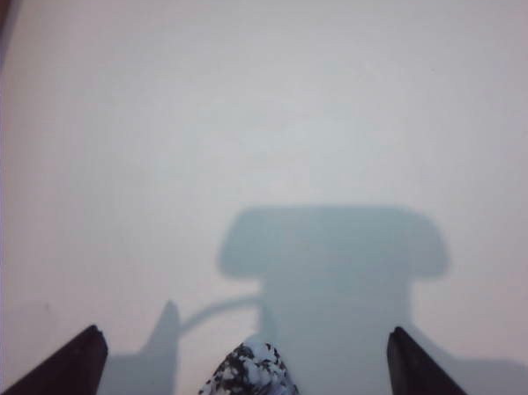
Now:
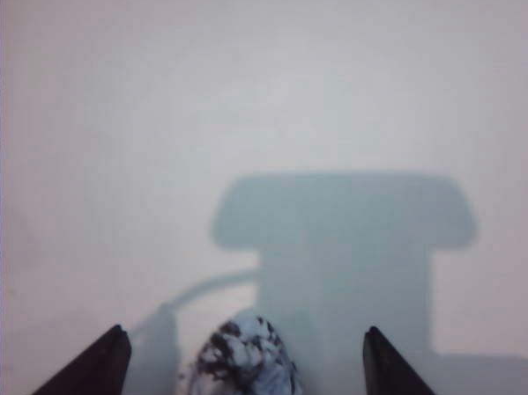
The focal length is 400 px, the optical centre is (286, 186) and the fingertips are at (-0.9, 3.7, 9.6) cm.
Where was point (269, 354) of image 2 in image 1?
[276, 376]
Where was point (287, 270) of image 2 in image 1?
[286, 298]
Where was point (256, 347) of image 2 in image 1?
[266, 369]
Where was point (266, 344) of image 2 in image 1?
[274, 367]
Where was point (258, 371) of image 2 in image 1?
[267, 390]
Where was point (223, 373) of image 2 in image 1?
[239, 389]
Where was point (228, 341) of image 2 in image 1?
[244, 362]
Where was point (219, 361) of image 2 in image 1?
[235, 378]
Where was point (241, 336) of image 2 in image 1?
[254, 358]
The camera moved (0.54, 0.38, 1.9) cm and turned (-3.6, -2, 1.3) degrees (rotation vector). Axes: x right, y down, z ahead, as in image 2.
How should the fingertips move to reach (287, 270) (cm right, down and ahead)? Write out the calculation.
Same point in image 1: (286, 298)
Lens distortion: small
With the camera's turn undone = (286, 298) rotated by (3.6, 2, -1.3) degrees = (302, 271)
Disparity in x = 302 - 287 = 15 px
Pixels from centre = 302 - 286 = 16 px
Depth = (focal length * move right - pixels from centre * move ahead) / disparity = (400 * 0.54 - 16 * 1.9) / 15 = (216 - 30.4) / 15 = 185.6 / 15 = 12.4 cm
Right of the camera = (x - centre x) * depth / focal length = (287 - 286) * 12.4 / 400 = 0.0 cm
Down from the camera = (y - centre y) * depth / focal length = (270 - 186) * 12.4 / 400 = 2.6 cm
From the fingertips = (right, down, depth) - fingertips = (0.0, 2.6, 12.4) - (-0.9, 3.7, 9.6) = (0.9, -1.1, 2.8) cm
Between the fingers? no
